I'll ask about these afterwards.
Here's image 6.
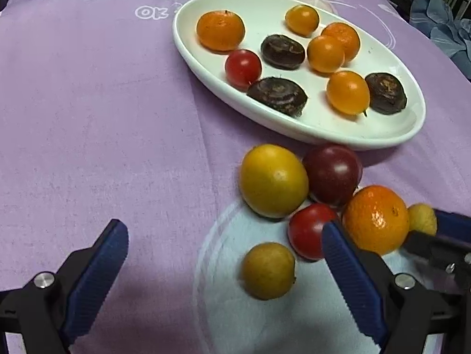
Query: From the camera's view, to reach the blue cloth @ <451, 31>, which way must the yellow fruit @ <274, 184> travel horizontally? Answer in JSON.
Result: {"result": "right"}
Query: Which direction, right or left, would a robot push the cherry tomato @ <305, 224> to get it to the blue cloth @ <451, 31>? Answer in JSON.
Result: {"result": "right"}
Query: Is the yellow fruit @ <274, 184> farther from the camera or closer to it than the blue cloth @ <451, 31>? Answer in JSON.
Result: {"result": "closer"}
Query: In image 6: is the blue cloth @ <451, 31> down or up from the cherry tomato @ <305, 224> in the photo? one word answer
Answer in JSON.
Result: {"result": "up"}
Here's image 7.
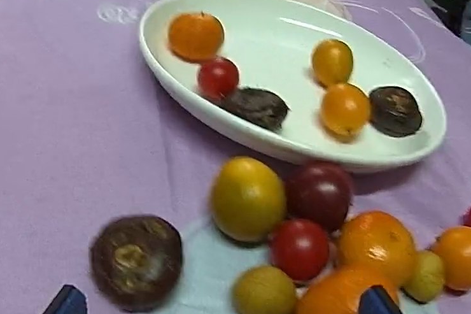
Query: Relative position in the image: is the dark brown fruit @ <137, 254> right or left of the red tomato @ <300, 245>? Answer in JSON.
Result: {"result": "left"}
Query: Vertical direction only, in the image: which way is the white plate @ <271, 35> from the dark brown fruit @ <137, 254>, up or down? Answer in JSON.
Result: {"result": "up"}
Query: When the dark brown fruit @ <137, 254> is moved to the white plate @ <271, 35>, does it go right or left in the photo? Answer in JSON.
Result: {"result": "right"}
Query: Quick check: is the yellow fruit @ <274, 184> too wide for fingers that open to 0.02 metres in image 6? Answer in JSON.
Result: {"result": true}
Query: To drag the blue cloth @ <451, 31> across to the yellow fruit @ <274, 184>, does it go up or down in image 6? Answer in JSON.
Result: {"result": "down"}
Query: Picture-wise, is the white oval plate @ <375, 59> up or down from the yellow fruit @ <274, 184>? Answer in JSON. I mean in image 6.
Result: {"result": "up"}
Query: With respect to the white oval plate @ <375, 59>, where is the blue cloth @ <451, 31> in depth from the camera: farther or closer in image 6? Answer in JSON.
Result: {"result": "farther"}
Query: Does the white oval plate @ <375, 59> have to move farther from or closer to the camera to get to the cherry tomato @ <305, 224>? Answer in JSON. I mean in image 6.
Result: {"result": "closer"}
